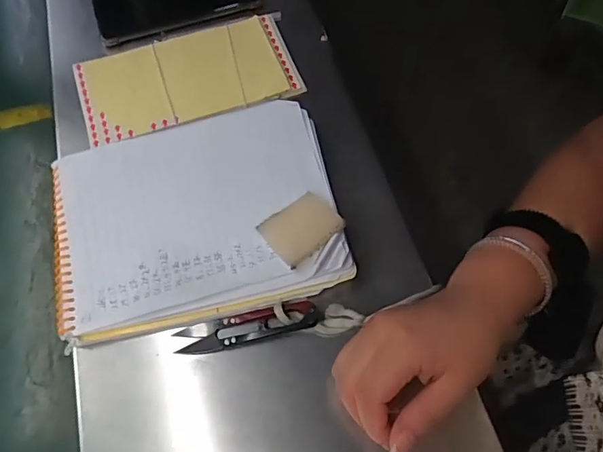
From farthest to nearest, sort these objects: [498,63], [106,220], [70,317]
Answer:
[498,63]
[106,220]
[70,317]

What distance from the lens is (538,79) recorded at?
137.8 cm

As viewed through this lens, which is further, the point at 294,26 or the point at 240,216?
the point at 294,26

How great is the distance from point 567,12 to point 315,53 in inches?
44.25

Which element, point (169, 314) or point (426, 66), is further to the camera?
point (426, 66)

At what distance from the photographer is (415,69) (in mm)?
1431

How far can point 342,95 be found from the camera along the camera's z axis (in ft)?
1.44

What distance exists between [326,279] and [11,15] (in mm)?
661

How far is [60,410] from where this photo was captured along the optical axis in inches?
13.69

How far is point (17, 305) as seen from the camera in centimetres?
37.5

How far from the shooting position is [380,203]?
39.0 cm

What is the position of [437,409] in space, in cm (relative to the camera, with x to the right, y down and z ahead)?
(7.7, 10.3, 26.4)

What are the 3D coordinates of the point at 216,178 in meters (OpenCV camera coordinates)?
(-0.069, -0.038, 0.379)

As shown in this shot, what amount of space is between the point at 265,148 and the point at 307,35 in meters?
0.15

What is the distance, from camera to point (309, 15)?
47.7 centimetres

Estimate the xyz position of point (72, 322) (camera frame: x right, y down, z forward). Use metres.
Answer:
(-0.162, 0.068, 0.331)

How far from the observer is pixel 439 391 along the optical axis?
10.56 inches

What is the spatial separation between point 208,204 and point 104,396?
15.53 inches

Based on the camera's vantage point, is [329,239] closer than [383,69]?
Yes

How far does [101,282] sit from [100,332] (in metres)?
0.04

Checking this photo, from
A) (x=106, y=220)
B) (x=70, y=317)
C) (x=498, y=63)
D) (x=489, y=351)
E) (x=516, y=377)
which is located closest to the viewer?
(x=489, y=351)

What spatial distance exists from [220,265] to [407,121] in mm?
1211

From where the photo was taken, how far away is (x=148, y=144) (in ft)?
1.27
